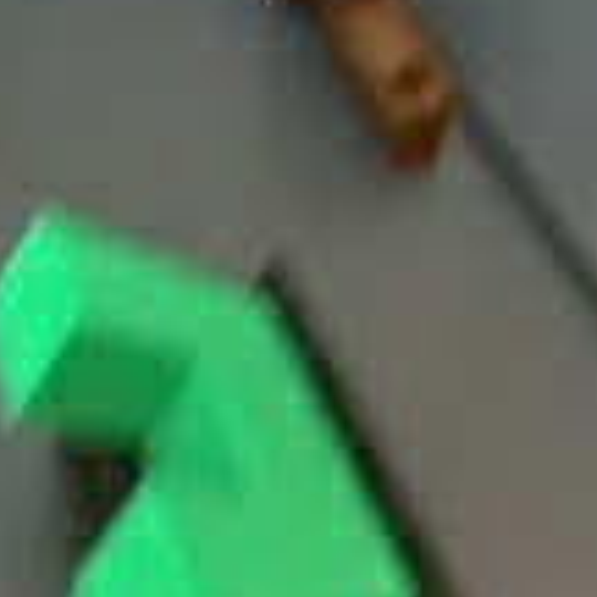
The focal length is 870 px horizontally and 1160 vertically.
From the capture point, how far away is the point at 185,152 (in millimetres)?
400

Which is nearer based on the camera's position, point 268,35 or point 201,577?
point 201,577

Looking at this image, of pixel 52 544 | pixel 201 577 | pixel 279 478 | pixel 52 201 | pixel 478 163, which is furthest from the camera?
pixel 478 163

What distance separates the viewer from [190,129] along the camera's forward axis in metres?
0.408

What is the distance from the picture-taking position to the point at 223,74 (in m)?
0.432

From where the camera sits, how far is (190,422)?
259mm

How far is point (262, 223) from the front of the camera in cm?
38.4

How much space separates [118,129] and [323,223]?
0.098 m

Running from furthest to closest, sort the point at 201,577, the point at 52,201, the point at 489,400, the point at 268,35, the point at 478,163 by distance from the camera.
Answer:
the point at 268,35 → the point at 478,163 → the point at 52,201 → the point at 489,400 → the point at 201,577

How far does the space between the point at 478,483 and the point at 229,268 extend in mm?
122

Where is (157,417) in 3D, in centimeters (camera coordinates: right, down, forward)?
(-4.1, 2.7, 26.7)

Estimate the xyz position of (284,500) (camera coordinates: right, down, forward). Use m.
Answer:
(-0.003, 0.042, 0.244)

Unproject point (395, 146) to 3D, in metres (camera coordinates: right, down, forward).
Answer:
(0.046, -0.053, 0.403)

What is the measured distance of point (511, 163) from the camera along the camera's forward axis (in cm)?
42.5

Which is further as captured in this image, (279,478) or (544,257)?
(544,257)

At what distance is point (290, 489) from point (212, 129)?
0.192 m

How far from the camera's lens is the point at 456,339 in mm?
364

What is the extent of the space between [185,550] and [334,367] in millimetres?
110

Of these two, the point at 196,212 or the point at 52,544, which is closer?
the point at 52,544

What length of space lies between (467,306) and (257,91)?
0.134 meters

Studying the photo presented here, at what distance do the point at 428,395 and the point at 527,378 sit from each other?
4.6cm

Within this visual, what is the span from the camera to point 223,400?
10.02 inches

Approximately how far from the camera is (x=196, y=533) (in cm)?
20.6
